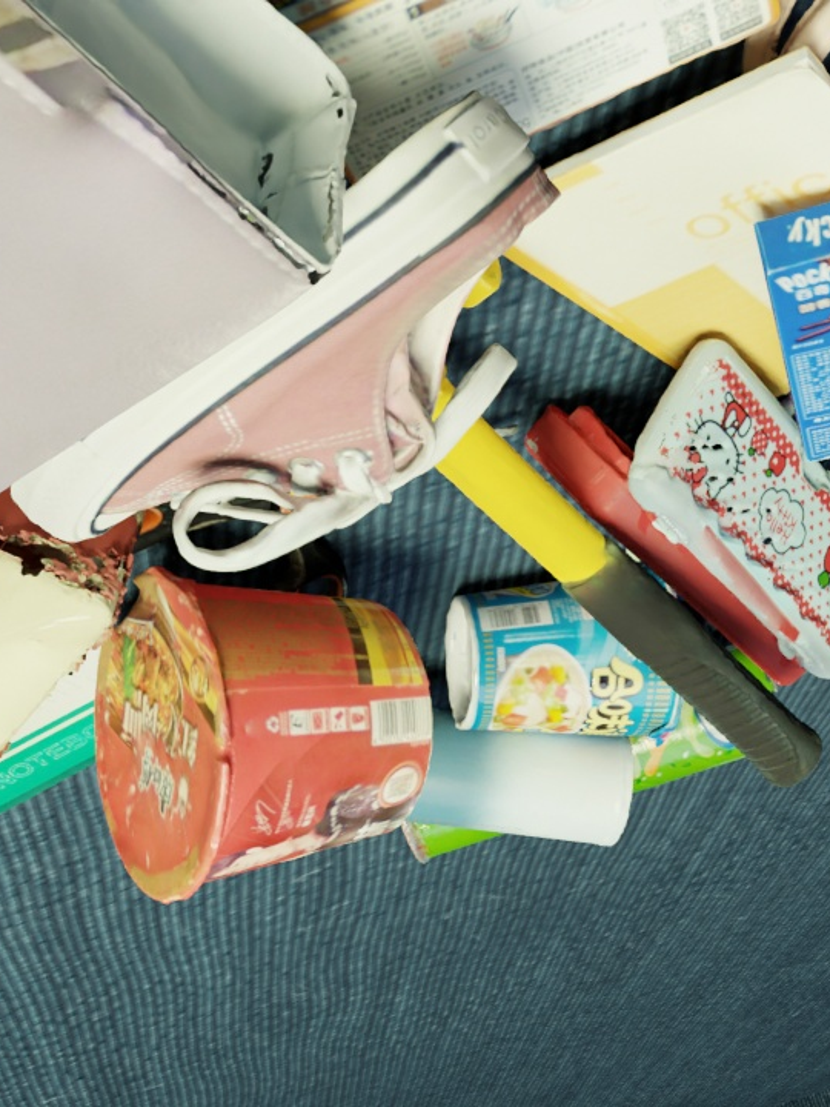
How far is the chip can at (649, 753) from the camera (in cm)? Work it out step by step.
Edges: (418, 860), (766, 673)
True span parallel to the image plane ≈ 23.8 cm
Span in pixels = √((766 - 418)² + (860 - 673)²) = 395 px
Focal length ≈ 1410 px
Depth = focal length · true span / span in pixels = 1410 · 23.8 / 395 = 85.0 cm
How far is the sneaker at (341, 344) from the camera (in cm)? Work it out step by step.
Edges: (55, 538), (518, 126)
True span parallel to the image plane ≈ 20.0 cm
Span in pixels = √((518 - 55)² + (538 - 126)²) = 620 px
Depth = focal length · true span / span in pixels = 1410 · 20.0 / 620 = 45.5 cm
